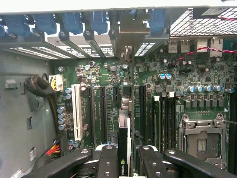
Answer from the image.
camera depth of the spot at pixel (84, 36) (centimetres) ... 11.8
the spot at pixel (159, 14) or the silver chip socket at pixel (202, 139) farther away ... silver chip socket at pixel (202, 139)
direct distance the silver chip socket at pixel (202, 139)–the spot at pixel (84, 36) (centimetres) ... 23.3
